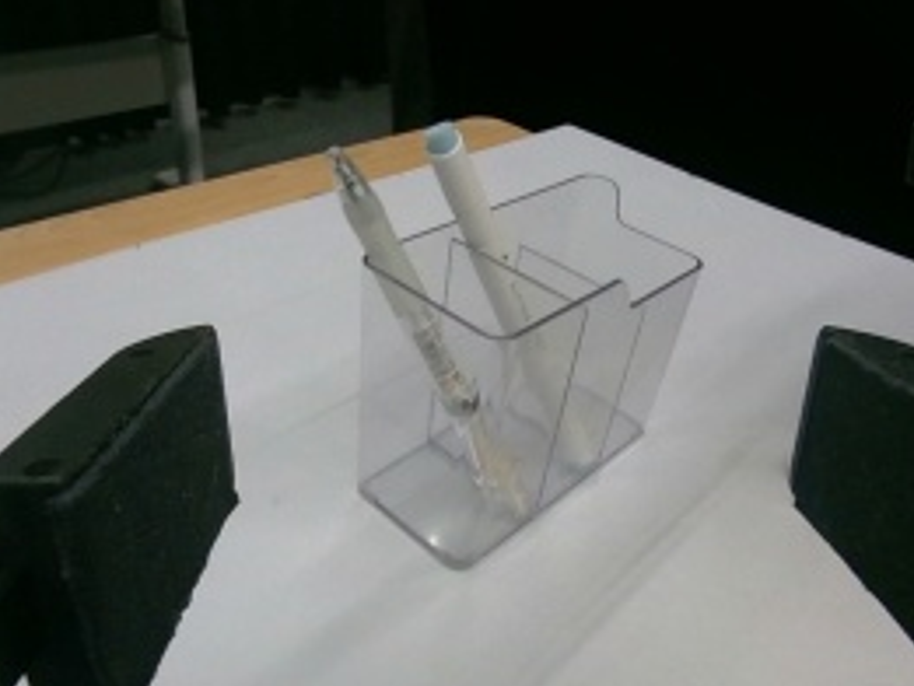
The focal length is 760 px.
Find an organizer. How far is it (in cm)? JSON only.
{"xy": [478, 456], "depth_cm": 24.7}
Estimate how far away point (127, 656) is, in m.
0.078
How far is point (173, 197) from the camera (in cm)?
52.7
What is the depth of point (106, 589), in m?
0.074
